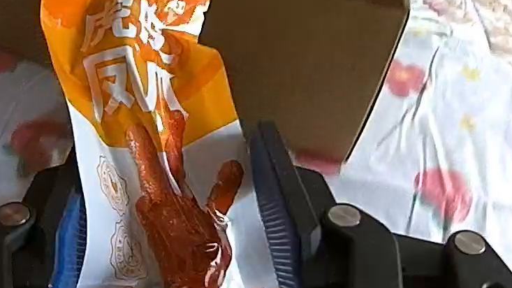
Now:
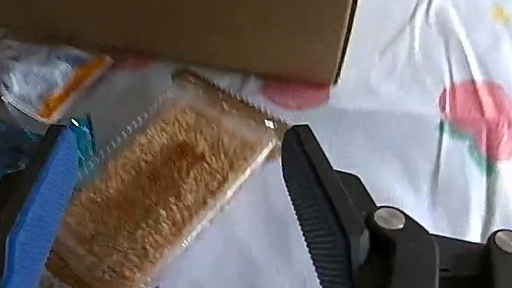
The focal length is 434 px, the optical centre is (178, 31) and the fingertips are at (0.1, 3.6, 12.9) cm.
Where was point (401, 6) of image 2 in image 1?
[395, 111]
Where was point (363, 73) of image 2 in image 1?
[365, 156]
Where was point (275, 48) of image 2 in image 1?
[310, 133]
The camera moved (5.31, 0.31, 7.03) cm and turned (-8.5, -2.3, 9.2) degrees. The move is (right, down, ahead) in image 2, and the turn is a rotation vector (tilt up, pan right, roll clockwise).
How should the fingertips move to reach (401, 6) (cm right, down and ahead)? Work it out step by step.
Match in image 1: (395, 111)
Lens distortion: too large to triangulate
Depth ≈ 20.4 cm
Right of the camera ≈ 11.7 cm
Down from the camera ≈ -1.3 cm
Offset = (right, down, depth) - fingertips = (11.7, -1.3, 20.4) - (0.1, 3.6, 12.9) = (11.6, -4.9, 7.5) cm
Between the fingers? no
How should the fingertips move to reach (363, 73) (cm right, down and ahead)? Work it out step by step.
Match in image 1: (365, 156)
Lens distortion: too large to triangulate
Depth ≈ 17.9 cm
Right of the camera ≈ 8.2 cm
Down from the camera ≈ 1.9 cm
Offset = (right, down, depth) - fingertips = (8.2, 1.9, 17.9) - (0.1, 3.6, 12.9) = (8.1, -1.7, 5.0) cm
Between the fingers? no
